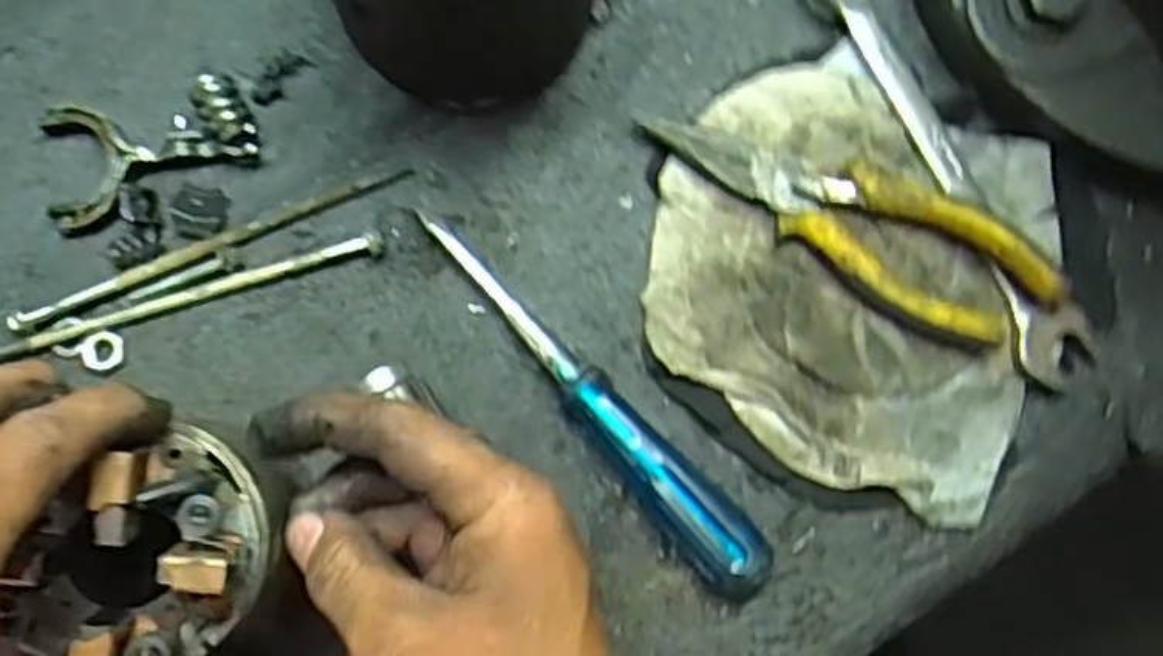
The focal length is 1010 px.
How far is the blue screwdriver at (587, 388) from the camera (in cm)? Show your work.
Edge pixels: (417, 210), (761, 589)
Real span across the line of sight ≈ 20.4 cm
Apparent span = √((761 - 417)² + (589 - 210)²) = 512 px
Distance = focal length × real span / apparent span = 1010 × 20.4 / 512 = 40.2 cm
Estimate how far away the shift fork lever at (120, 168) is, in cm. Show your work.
Edge pixels: (57, 228), (257, 146)
Real span across the line of sight ≈ 8.8 cm
Apparent span = √((257 - 57)² + (228 - 146)²) = 216 px
Distance = focal length × real span / apparent span = 1010 × 8.8 / 216 = 41.1 cm
